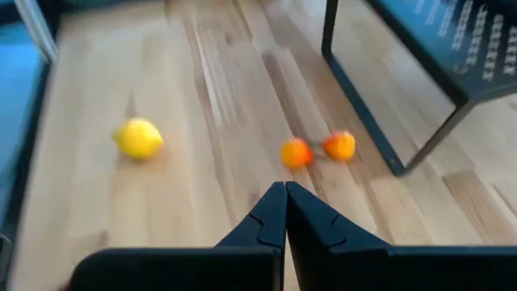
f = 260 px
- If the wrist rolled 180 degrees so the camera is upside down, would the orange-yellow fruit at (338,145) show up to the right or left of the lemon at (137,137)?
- left
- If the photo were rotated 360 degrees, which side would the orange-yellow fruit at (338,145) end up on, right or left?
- right
